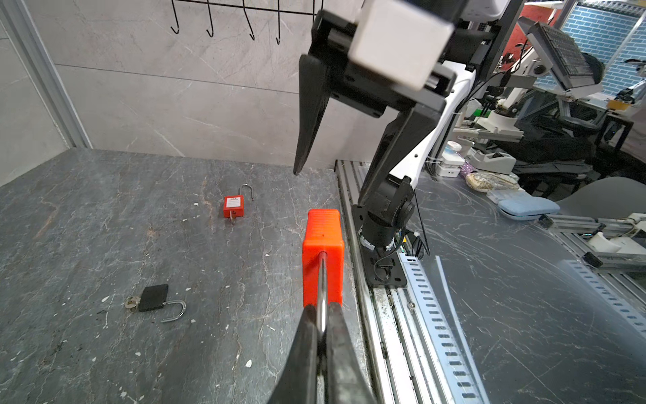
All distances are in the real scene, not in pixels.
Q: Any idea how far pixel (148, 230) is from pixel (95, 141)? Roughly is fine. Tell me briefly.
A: It's about 45cm.
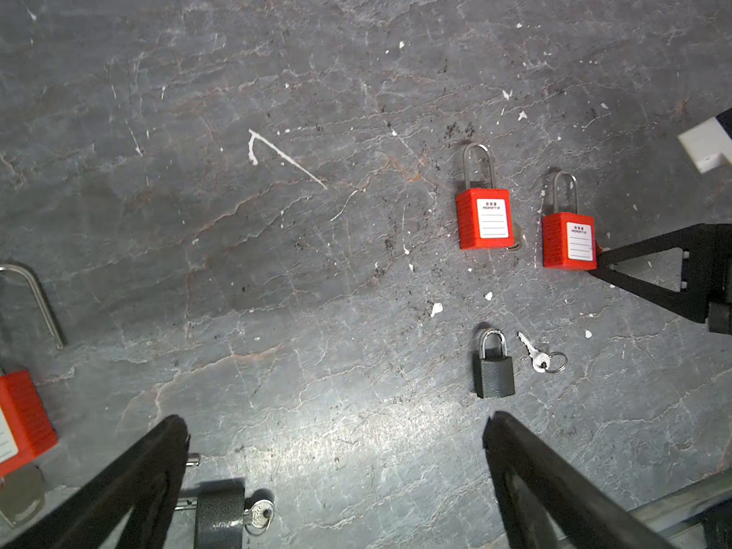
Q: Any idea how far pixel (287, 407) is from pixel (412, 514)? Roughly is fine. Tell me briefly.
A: It's about 12cm.
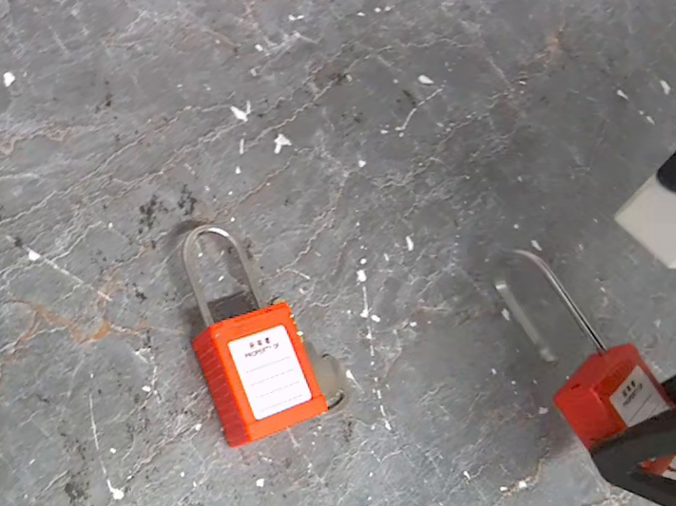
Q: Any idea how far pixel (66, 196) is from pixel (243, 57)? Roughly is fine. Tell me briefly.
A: It's about 12cm.
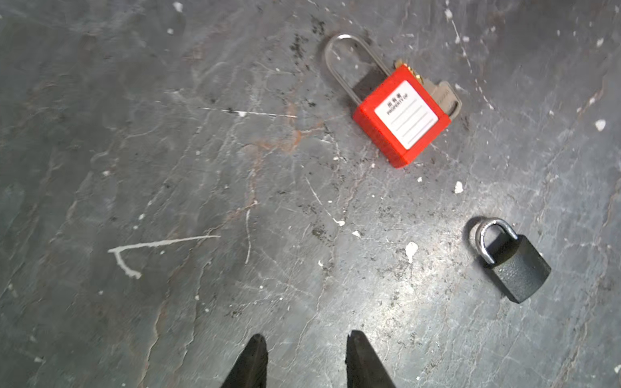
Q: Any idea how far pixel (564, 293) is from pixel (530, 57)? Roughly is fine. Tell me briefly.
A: It's about 16cm.
